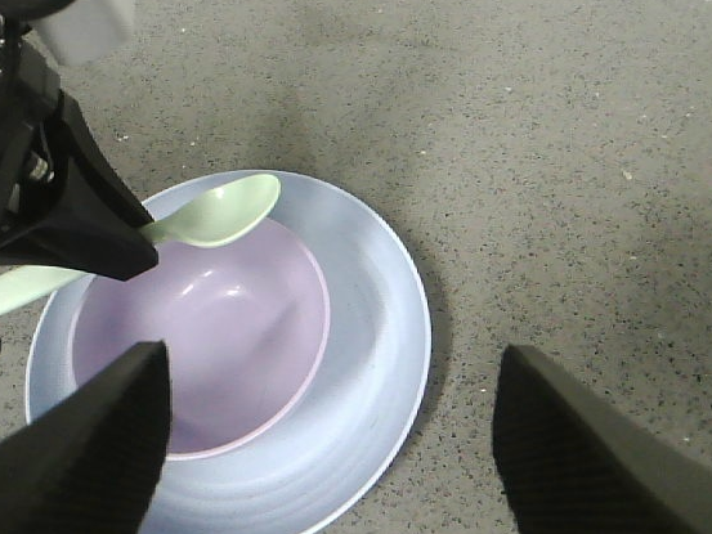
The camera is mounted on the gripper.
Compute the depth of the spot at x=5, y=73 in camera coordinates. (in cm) 20.0 cm.
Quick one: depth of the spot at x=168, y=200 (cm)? 40.7 cm.
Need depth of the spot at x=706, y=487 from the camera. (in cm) 7.7 cm.
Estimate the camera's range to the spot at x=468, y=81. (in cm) 47.1 cm.
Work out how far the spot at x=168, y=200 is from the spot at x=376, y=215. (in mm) 136 mm.
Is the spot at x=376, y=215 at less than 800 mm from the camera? Yep.
